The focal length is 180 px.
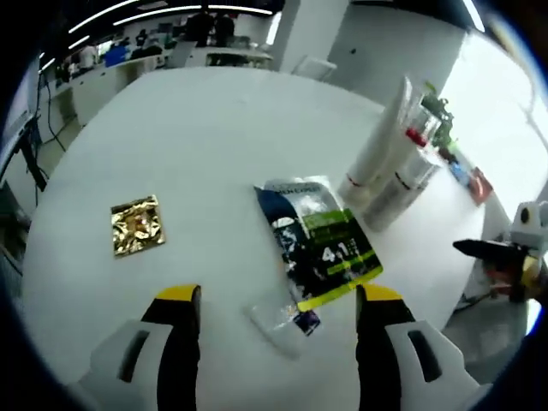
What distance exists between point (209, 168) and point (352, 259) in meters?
0.212

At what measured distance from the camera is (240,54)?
1698mm

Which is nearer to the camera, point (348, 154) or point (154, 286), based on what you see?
point (154, 286)

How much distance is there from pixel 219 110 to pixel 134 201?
275mm

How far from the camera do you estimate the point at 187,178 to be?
0.208 metres

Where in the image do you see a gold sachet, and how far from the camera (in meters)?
[137,225], 0.151 meters

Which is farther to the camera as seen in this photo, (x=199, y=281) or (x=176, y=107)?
(x=176, y=107)

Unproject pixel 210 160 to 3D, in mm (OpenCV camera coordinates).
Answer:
(-95, -62, 238)

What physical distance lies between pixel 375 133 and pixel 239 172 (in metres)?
0.177

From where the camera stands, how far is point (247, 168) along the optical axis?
244mm

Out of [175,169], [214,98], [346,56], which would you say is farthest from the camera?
[346,56]

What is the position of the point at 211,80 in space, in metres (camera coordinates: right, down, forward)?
(-0.234, -0.441, 0.504)

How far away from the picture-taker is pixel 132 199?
0.168 metres

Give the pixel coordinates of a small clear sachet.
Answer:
[287,325]

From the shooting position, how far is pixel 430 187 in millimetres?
402

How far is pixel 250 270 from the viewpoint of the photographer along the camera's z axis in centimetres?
15.9

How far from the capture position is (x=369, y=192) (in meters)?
0.228

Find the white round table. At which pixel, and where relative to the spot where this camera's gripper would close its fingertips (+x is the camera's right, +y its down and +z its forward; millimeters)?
(205, 128), offset (-126, -185, 162)

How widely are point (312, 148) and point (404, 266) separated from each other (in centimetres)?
25.2

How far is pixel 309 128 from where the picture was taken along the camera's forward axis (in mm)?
378
